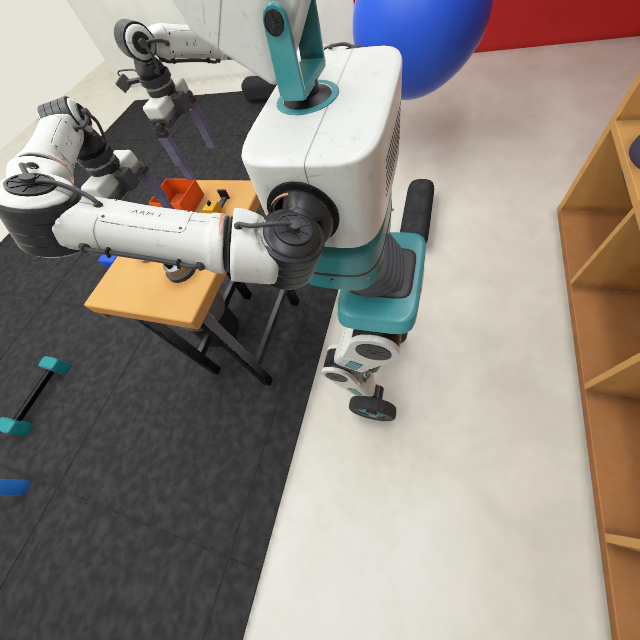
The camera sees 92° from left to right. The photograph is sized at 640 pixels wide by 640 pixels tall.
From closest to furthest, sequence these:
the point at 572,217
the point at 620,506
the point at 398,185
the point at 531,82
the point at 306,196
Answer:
1. the point at 306,196
2. the point at 620,506
3. the point at 572,217
4. the point at 398,185
5. the point at 531,82

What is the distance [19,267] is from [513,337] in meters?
3.63

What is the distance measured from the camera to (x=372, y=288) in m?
0.72

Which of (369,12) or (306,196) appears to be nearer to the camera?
(306,196)

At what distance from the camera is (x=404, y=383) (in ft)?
4.91

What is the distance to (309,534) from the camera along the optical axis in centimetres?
126.5

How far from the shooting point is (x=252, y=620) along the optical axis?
3.819 feet

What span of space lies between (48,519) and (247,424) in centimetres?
104.9

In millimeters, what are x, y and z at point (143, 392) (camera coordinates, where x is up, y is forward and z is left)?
(-410, 1729, 998)

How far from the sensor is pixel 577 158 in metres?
2.01

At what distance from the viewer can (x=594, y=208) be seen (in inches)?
67.94

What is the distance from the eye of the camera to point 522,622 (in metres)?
1.03

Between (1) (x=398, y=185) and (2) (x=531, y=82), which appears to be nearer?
(1) (x=398, y=185)

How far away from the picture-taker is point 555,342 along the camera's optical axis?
146.1cm

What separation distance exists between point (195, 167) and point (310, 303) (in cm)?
194.4

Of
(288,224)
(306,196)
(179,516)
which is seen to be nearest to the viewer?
(288,224)

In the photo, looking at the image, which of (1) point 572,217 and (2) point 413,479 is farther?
(1) point 572,217

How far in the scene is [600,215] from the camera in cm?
171.5

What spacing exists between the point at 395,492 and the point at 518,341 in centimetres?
92.5

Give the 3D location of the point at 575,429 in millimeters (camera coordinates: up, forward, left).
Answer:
(-456, 1274, -1064)

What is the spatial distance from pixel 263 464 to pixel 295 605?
516 mm

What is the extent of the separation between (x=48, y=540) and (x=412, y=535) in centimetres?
166.0

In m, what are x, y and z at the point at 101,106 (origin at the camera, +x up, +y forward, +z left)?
(2.753, 3.945, 2.818)
